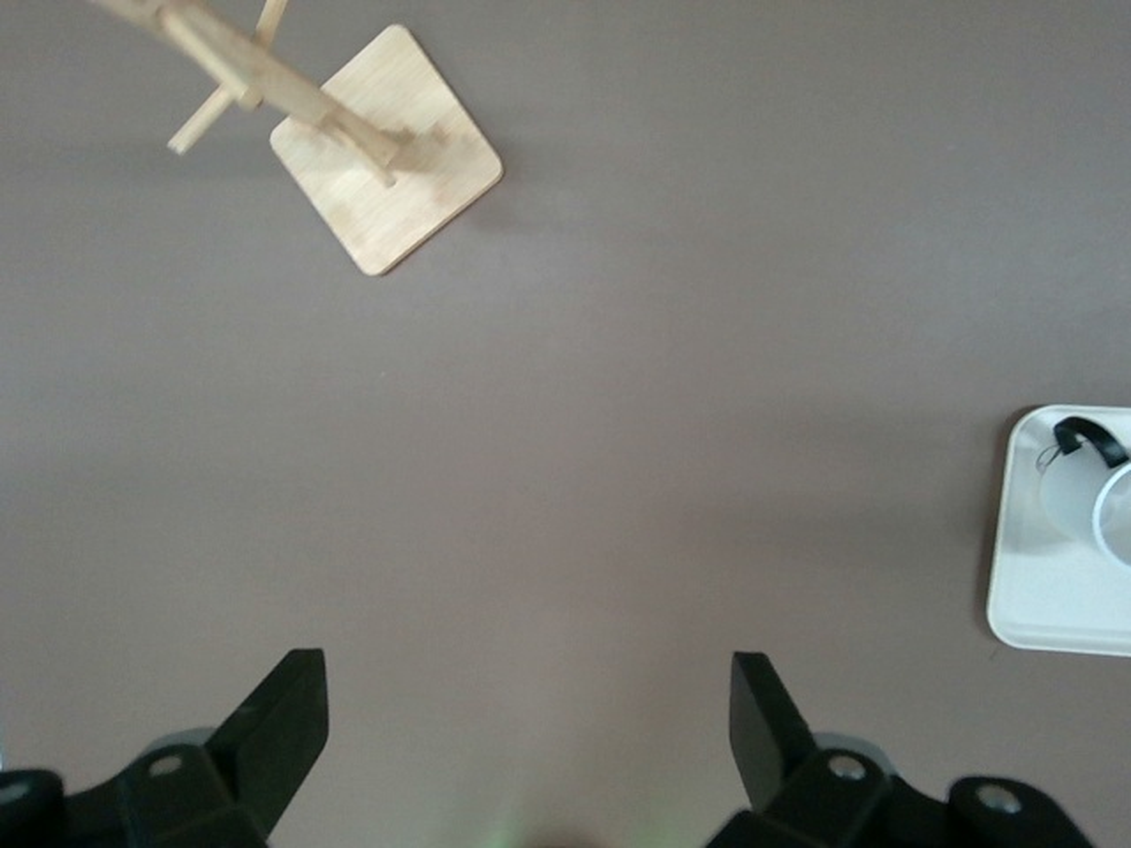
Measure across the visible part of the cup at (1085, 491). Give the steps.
Actual span ≈ 9.9 cm
Opposite edges: (1085, 419), (1085, 541)
Apparent span = 541 − 419 = 122 px
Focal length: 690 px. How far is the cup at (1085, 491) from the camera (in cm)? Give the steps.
Distance from the camera = focal length × actual span / apparent span = 690 × 9.9 / 122 = 56.0 cm
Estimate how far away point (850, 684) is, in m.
0.646
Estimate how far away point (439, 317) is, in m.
0.638
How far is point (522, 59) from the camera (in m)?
0.595
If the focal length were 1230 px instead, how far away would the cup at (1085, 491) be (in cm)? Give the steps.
Distance from the camera = focal length × actual span / apparent span = 1230 × 9.9 / 122 = 99.8 cm
